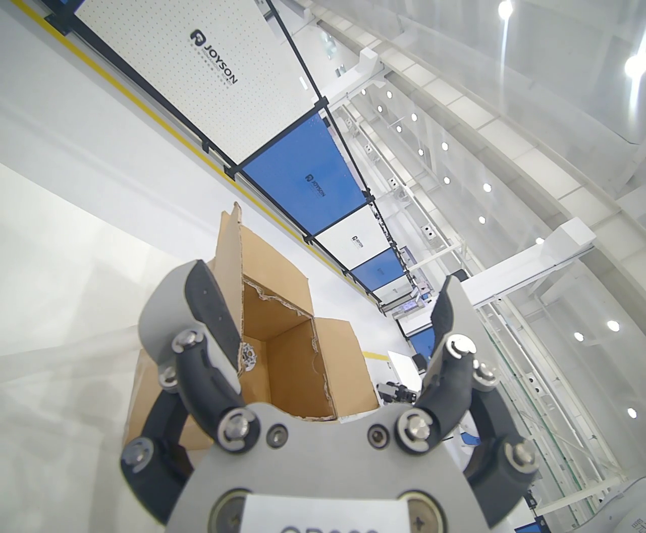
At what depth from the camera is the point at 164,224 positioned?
1.359m

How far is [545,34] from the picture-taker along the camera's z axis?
326.9 centimetres

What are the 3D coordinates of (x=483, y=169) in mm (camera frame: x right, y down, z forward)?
(3917, -2433, 5880)

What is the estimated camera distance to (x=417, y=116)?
6900 mm

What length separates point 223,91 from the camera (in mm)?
1826

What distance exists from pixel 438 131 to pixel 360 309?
5.649 m

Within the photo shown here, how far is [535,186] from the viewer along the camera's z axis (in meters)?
4.971

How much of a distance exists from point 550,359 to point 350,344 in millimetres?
7983

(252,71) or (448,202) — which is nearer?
(252,71)

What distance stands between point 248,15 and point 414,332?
610.0 cm

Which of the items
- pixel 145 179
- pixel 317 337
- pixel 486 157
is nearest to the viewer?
pixel 317 337

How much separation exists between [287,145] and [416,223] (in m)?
5.815

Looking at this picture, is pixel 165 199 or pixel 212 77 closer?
pixel 165 199

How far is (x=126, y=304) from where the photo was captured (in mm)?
387

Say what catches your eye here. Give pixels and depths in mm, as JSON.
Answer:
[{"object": "box", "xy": [324, 353], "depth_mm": 563}]

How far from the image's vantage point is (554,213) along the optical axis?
4976mm

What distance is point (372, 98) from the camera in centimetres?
765.1

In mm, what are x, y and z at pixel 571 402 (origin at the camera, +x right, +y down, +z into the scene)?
(6019, 3353, 5377)
